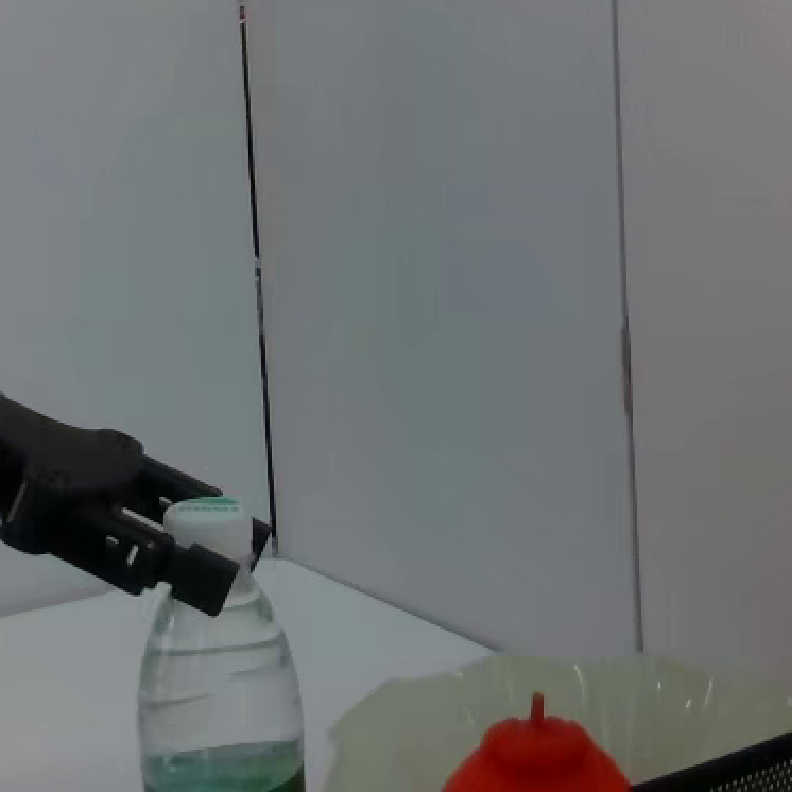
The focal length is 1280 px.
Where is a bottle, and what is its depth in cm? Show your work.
Position in the image: (219, 676)
Edge pixels: (147, 643), (287, 643)
Apparent span = 287 - 147 = 140 px
Actual span: about 5.2 cm
Distance = focal length * actual span / apparent span = 1280 * 5.2 / 140 = 47.5 cm
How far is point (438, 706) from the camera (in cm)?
60.8
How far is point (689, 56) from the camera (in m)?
0.627
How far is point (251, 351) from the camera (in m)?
1.032
